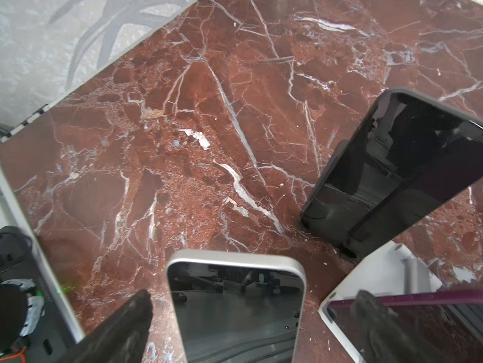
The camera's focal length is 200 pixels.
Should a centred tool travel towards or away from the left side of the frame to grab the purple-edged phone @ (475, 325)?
away from
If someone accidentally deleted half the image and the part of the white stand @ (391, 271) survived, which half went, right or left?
left
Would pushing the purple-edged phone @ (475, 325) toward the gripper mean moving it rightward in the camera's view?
no
